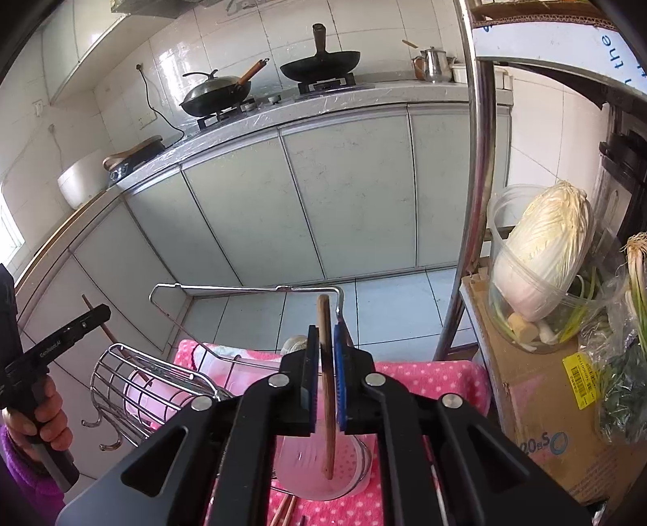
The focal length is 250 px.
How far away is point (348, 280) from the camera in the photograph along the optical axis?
3.724 ft

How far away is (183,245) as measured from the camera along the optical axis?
1.008m

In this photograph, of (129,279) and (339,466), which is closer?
(339,466)

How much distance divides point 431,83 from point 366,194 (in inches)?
18.05

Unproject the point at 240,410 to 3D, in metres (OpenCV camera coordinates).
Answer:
(-0.025, 0.044, 0.062)

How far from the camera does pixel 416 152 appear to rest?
0.705 m

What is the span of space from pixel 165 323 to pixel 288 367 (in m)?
1.259

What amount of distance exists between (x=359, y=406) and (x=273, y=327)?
1036 mm

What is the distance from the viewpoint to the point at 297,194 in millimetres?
837

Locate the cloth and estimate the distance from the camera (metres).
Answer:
(426, 377), 0.295 metres

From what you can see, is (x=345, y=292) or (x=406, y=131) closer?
(x=406, y=131)

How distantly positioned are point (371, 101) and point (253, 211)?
56.0cm

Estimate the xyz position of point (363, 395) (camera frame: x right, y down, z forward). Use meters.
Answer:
(0.013, 0.045, 0.076)

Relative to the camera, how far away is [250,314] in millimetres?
1136

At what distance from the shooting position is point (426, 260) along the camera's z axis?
101.4 cm

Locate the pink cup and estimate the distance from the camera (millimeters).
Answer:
[317,466], 128 millimeters

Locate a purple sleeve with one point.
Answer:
[23, 475]

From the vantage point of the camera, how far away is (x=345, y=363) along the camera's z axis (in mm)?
91

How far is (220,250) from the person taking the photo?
1020mm

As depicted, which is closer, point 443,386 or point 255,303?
point 443,386
